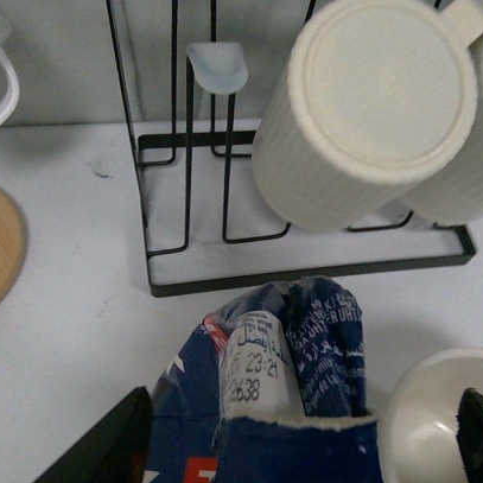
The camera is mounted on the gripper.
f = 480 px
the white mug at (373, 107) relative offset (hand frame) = right: 3.5 centimeters; up: 4.1 centimeters; forward: 10.6 centimeters
